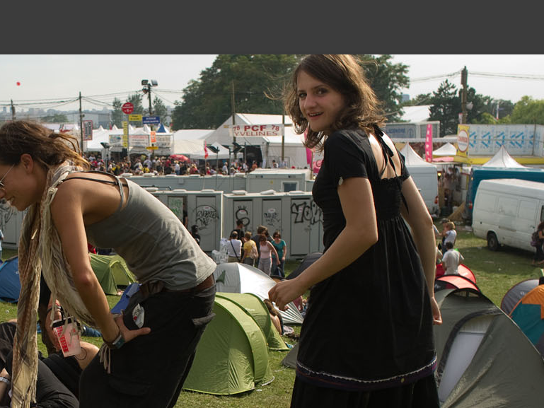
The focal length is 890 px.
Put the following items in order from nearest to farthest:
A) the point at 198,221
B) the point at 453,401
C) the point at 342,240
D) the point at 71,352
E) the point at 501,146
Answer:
the point at 342,240, the point at 71,352, the point at 453,401, the point at 501,146, the point at 198,221

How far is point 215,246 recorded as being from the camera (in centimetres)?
1362

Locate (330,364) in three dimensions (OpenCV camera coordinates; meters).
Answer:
(0.21, 0.59, 3.31)

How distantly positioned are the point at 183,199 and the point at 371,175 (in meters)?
9.75

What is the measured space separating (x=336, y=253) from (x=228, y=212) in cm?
1227

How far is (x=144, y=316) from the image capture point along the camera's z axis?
10.3 feet

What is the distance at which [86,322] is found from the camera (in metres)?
3.21

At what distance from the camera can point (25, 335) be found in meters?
3.46

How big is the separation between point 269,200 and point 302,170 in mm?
4256

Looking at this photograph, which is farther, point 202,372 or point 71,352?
point 202,372

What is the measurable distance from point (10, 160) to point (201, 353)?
6.51 meters

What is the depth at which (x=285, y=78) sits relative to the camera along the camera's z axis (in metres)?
3.59

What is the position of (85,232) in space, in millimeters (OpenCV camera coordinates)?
(-632, 96, 2998)

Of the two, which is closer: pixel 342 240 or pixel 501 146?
pixel 342 240

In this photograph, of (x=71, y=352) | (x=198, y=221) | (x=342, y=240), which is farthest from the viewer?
(x=198, y=221)

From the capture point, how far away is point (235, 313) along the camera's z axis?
9.94 m

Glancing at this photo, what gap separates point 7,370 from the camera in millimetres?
3869

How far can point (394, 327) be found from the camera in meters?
3.31

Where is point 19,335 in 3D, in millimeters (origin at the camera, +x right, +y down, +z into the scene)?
(-1004, 524, 3457)

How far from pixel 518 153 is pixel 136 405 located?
1084cm

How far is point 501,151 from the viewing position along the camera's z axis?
458 inches

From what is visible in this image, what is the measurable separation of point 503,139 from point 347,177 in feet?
24.4

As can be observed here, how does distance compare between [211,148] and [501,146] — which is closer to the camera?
[211,148]
